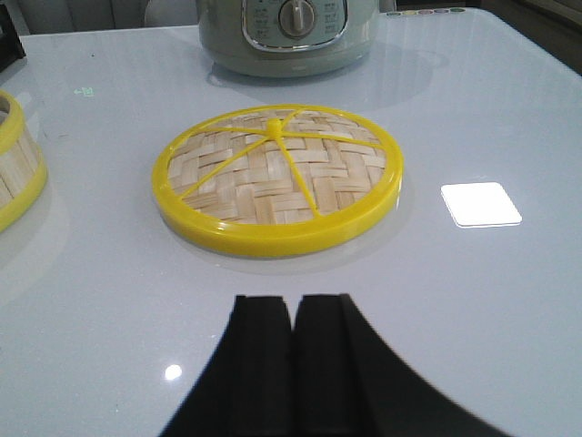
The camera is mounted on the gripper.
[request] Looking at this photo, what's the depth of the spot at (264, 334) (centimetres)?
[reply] 9.2
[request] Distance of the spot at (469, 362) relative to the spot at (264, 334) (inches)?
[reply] 8.1
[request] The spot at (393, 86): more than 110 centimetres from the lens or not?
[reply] no
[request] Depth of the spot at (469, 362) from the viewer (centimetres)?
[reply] 25.6
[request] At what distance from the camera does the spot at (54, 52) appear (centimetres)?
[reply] 72.6
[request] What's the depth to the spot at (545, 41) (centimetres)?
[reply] 123.2
